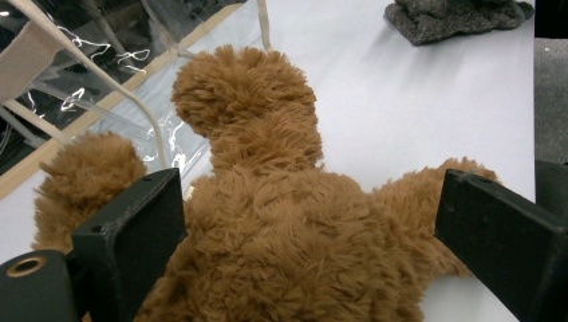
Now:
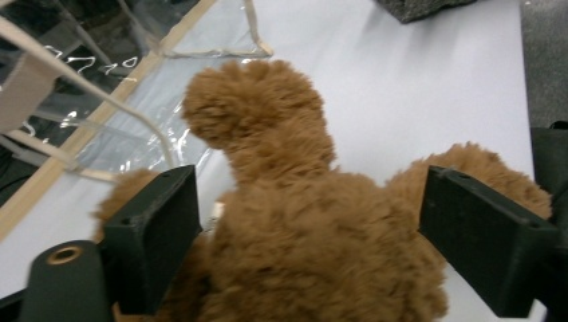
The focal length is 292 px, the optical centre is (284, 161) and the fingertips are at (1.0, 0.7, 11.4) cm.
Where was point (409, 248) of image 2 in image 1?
[385, 256]
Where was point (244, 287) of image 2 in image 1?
[197, 272]
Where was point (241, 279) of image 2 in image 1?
[195, 263]
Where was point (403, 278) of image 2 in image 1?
[373, 285]
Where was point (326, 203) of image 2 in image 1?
[299, 195]
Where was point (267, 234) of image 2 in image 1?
[231, 218]
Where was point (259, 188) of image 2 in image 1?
[233, 174]
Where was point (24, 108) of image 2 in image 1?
[22, 77]
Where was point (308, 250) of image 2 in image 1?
[272, 240]
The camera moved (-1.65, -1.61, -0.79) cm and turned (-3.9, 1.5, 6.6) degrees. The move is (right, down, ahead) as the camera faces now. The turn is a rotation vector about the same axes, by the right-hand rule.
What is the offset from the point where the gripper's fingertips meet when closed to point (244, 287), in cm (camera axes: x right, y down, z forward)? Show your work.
In image 1: (197, 272)
Lens distortion: small
With the camera's turn undone = (197, 272) rotated by (3.9, -1.5, -6.6) degrees = (203, 260)
Shift in x = 203 − 244 = -41 px
Pixels from centre = 203 − 284 = -81 px
Depth = (focal length × move right − pixels from centre × move ahead) / shift = (292 × (-1.65) − (-81) × (-0.79)) / (-41) = (-481.8 − 63.99) / (-41) = -545.79 / (-41) = 13.3 cm
Right of the camera = (x − centre x) × depth / focal length = (244 − 284) × 13.3 / 292 = -1.8 cm
Down from the camera = (y − centre y) × depth / focal length = (287 − 161) × 13.3 / 292 = 5.7 cm
Offset = (right, down, depth) − fingertips = (-1.8, 5.7, 13.3) − (1.0, 0.7, 11.4) = (-2.8, 5.0, 1.9) cm
Would the fingertips close on that exact spot? no
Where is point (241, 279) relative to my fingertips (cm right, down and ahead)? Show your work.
In image 1: (195, 263)
Lens distortion: small
With the camera's turn undone = (195, 263) rotated by (3.9, -1.5, -6.6) degrees = (200, 252)
Shift in x = 200 − 241 = -41 px
Pixels from centre = 200 − 284 = -84 px
Depth = (focal length × move right − pixels from centre × move ahead) / shift = (292 × (-1.65) − (-84) × (-0.79)) / (-41) = (-481.8 − 66.36) / (-41) = -548.16 / (-41) = 13.4 cm
Right of the camera = (x − centre x) × depth / focal length = (241 − 284) × 13.4 / 292 = -2.0 cm
Down from the camera = (y − centre y) × depth / focal length = (279 − 161) × 13.4 / 292 = 5.4 cm
Offset = (right, down, depth) − fingertips = (-2.0, 5.4, 13.4) − (1.0, 0.7, 11.4) = (-3.0, 4.7, 2.0) cm
Would the fingertips close on that exact spot? no
